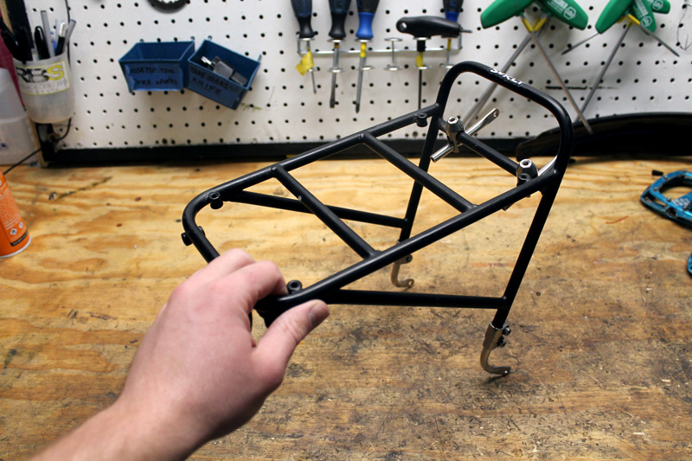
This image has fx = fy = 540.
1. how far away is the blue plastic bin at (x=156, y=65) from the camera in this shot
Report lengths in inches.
Roughly 30.5 inches.
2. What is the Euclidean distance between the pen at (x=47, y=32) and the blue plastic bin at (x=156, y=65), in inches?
~6.5 inches
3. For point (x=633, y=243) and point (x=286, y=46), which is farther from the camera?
Point (x=286, y=46), by depth.
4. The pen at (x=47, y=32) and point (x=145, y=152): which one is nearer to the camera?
Looks like the pen at (x=47, y=32).
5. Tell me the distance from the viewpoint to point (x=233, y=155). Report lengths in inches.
About 37.2 inches.
